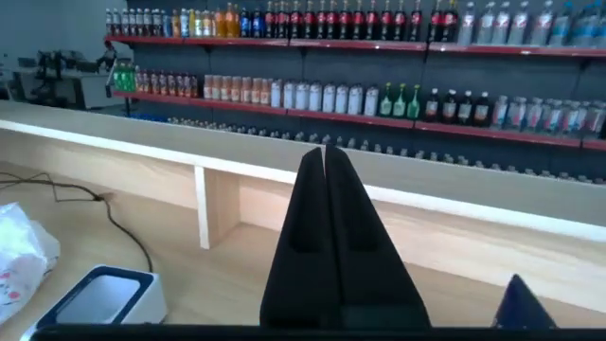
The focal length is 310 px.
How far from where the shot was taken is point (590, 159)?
5.012ft

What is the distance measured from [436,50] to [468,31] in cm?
16.7

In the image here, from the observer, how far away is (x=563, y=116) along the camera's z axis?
4.746ft

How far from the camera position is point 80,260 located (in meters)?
0.49

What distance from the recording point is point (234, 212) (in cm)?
59.9

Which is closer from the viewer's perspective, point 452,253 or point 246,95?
point 452,253

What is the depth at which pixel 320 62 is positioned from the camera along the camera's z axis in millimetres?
2002

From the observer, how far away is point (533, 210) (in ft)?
1.15

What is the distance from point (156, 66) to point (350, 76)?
4.915ft

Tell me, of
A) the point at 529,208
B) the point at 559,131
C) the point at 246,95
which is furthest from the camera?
the point at 246,95

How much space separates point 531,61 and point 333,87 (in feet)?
3.33

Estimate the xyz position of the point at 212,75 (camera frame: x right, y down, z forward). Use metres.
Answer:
(-0.613, -0.653, 2.106)

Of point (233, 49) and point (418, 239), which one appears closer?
point (418, 239)

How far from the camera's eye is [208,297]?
1.474 feet

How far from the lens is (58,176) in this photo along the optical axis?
2.618ft

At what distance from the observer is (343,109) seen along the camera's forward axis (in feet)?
6.26

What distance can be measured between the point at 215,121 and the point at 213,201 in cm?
193.0

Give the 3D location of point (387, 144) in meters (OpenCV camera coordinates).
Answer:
(0.515, -0.167, 1.908)

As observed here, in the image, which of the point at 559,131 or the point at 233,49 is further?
the point at 233,49

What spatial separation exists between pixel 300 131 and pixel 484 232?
1.73 metres

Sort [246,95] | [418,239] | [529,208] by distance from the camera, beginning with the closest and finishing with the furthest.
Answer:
[529,208], [418,239], [246,95]

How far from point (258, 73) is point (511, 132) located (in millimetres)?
1540

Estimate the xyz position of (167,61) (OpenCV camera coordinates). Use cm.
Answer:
(-102.2, -83.2, 233.3)
